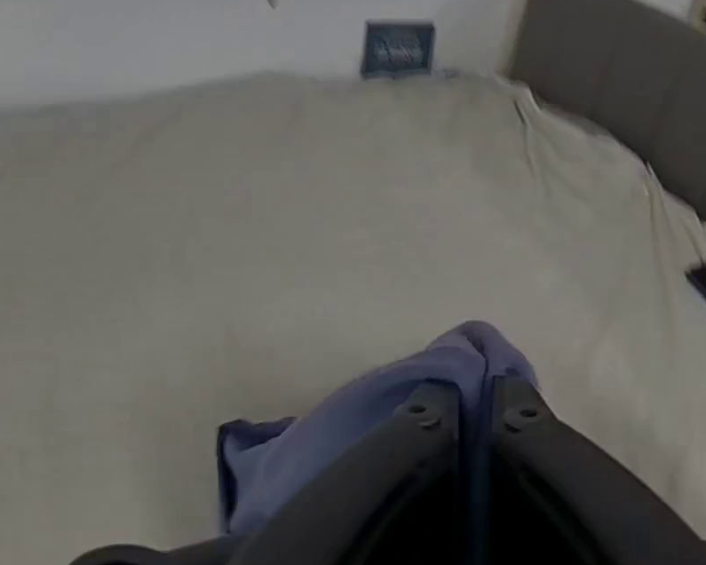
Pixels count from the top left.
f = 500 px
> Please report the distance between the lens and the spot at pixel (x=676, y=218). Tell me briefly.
About 0.661 metres.
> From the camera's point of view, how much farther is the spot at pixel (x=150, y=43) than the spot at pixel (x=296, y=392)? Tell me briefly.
0.417 metres more distance.
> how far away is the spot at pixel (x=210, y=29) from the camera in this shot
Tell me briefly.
Maybe 0.916 metres.
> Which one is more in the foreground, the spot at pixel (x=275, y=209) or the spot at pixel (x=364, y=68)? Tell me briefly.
Looks like the spot at pixel (x=275, y=209).
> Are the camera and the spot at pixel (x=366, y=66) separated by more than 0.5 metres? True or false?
true
